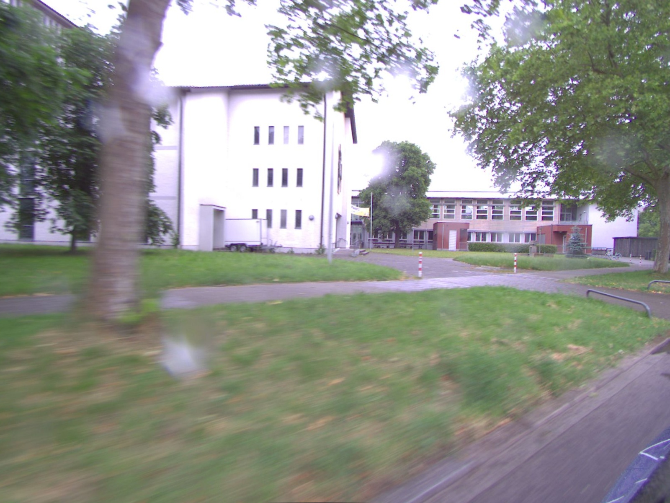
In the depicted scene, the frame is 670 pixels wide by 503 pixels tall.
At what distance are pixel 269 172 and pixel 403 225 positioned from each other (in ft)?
94.6

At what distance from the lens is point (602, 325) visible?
7292 mm

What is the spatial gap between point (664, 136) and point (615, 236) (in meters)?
54.1

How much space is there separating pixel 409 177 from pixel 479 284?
4347 cm

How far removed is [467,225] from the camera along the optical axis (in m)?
58.7

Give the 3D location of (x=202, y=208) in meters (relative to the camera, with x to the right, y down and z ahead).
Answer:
(-8.69, -2.71, 26.79)

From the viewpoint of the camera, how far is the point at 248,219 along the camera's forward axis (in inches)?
1139

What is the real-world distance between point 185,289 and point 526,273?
15856 millimetres

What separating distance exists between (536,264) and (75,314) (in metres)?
23.7

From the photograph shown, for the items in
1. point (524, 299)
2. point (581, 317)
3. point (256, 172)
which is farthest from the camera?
point (256, 172)

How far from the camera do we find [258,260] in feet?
56.0

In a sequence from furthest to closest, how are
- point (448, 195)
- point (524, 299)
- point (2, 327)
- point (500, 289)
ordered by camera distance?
point (448, 195)
point (500, 289)
point (524, 299)
point (2, 327)

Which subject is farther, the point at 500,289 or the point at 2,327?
the point at 500,289

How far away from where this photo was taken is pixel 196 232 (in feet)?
86.8

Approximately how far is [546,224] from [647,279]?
47176mm

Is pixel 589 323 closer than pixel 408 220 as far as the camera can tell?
Yes

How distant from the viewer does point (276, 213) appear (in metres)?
30.5

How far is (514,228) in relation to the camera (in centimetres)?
6457

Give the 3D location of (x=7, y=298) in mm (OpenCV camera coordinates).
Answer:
(-5631, 773, 6953)

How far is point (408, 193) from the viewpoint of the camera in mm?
55890

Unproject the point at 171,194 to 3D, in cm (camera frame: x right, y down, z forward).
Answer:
(-1005, -339, 2521)

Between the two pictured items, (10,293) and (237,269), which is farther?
(237,269)

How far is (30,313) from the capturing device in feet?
16.7
